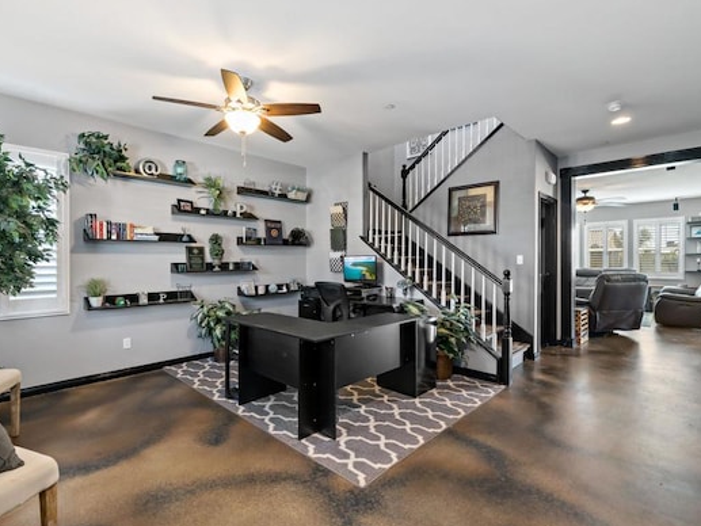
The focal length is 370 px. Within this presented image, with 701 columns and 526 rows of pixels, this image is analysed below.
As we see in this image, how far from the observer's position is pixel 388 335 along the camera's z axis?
3176mm

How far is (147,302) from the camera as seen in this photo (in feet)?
13.5

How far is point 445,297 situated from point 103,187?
4060mm

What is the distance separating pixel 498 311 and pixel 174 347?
4143 mm

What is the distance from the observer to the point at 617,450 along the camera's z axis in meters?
2.55

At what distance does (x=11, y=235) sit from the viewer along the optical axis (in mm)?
2652

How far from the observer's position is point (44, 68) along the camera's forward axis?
280 cm

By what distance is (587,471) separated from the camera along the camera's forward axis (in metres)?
2.31

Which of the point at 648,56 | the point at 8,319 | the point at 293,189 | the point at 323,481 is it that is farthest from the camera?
the point at 293,189

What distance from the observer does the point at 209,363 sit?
4.49 meters

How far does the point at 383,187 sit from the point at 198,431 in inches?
197

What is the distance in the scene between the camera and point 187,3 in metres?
2.11

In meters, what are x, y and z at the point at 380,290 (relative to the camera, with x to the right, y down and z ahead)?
(0.39, 0.36, 4.87)

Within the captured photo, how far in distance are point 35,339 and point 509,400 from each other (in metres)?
4.48

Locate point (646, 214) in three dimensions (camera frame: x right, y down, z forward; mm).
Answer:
(7522, -1231, 9637)

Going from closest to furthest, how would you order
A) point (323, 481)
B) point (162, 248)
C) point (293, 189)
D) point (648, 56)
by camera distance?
point (323, 481), point (648, 56), point (162, 248), point (293, 189)

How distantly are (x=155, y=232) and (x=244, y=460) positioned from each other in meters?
2.94

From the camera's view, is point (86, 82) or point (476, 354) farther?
point (476, 354)

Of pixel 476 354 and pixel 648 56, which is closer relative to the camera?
pixel 648 56

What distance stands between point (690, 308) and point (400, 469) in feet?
23.9

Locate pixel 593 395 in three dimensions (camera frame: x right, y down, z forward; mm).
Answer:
(2272, 1239, 3547)

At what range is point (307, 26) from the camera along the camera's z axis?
233 centimetres
